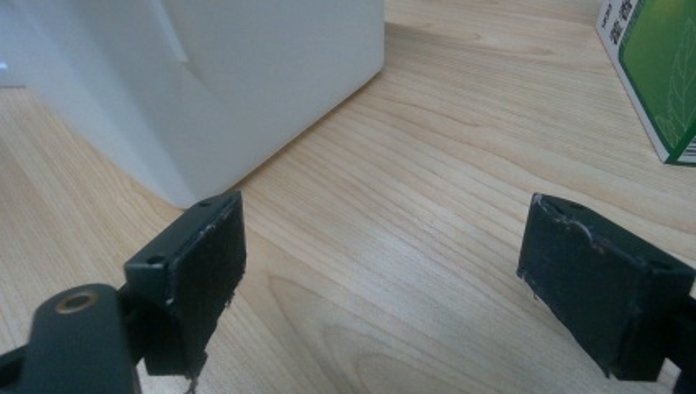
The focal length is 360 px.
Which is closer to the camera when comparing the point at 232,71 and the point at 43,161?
the point at 232,71

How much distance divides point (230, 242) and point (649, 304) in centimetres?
8.4

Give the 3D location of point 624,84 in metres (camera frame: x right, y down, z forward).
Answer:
(0.154, -0.062, 0.197)

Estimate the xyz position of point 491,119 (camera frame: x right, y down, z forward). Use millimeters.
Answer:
(77, -42, 191)

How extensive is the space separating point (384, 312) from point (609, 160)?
127mm

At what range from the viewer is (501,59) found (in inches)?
9.10

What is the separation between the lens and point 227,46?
5.43 inches

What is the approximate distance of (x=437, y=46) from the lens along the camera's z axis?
0.827 ft

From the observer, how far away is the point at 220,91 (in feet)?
0.471

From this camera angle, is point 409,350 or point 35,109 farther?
point 35,109

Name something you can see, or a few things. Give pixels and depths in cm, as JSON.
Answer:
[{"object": "carton", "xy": [657, 74], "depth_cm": 16.6}]

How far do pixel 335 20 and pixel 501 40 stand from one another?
0.137 meters

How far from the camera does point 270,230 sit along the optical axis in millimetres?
155

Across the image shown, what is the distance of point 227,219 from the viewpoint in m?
0.083

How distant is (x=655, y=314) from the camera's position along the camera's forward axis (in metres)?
0.062

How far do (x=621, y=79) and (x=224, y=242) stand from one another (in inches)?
9.09

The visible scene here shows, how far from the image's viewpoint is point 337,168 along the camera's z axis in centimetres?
17.8

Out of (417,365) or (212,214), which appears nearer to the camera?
(212,214)
